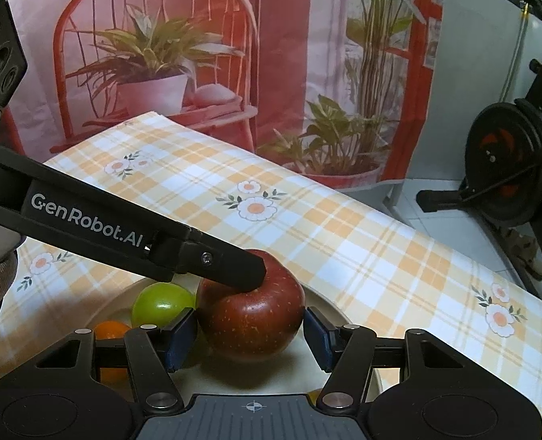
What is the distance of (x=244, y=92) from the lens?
597 millimetres

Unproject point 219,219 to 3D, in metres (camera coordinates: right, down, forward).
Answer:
(-0.050, -0.001, 0.290)

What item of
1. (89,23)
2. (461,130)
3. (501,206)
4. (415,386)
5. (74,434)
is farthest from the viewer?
(461,130)

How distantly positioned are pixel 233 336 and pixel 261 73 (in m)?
0.583

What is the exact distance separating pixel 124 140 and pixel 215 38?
10.57 inches

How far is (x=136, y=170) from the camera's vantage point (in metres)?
0.356

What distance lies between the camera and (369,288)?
0.233 meters

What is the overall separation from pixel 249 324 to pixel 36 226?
0.091 m

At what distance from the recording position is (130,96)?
513mm

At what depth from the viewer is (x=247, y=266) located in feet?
0.403

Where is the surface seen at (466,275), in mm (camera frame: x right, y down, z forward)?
(194, 50, 245)

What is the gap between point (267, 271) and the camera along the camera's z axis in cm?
13.7

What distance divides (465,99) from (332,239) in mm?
1233

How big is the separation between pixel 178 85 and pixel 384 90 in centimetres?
49.3

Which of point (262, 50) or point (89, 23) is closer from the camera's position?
point (89, 23)

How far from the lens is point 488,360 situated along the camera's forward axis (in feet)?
0.573

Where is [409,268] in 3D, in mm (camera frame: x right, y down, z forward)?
(127, 42, 250)

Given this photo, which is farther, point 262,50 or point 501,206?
point 501,206

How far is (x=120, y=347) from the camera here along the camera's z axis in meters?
0.080

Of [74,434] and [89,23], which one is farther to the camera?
[89,23]

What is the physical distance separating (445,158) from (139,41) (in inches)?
51.32

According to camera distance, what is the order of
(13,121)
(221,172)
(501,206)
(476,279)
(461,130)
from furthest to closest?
(461,130) → (501,206) → (13,121) → (221,172) → (476,279)

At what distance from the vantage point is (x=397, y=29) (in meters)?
0.568
